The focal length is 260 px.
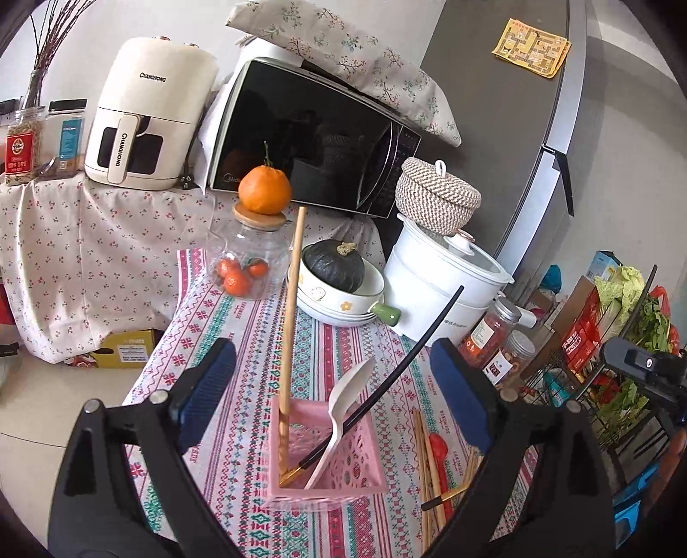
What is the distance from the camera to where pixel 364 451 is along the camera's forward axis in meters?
0.158

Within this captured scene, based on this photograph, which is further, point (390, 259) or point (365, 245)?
point (365, 245)

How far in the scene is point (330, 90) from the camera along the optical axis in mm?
407

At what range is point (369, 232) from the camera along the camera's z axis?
71.4 cm

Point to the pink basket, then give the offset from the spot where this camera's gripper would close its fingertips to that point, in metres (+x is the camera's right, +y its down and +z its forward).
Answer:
[338,472], offset (0.007, 0.142, 0.050)

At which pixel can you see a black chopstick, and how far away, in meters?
(405, 364), 0.183 meters

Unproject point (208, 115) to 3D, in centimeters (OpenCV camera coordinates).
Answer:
(-24.0, -30.1, 40.9)

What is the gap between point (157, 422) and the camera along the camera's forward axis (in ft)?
0.181

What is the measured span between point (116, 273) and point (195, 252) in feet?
0.615

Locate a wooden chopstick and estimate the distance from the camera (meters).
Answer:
[292, 309], 0.151 meters

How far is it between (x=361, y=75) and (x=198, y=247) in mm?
465

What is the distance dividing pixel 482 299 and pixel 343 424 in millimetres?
324

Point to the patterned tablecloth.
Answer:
(241, 326)

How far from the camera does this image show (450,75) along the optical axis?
0.639 metres

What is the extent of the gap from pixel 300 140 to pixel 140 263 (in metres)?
0.402

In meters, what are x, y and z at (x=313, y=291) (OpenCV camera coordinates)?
(-0.026, 0.031, 0.382)

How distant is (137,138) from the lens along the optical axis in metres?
0.320

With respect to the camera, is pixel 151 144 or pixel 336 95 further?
pixel 336 95

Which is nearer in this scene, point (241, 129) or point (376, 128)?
point (241, 129)

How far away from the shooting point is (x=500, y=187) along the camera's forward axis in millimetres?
568

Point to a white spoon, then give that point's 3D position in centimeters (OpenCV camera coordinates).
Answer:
(346,390), at (1.0, 7.9, 16.1)

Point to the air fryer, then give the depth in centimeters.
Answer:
[145, 115], 30.6 centimeters

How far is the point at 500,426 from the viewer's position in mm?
58
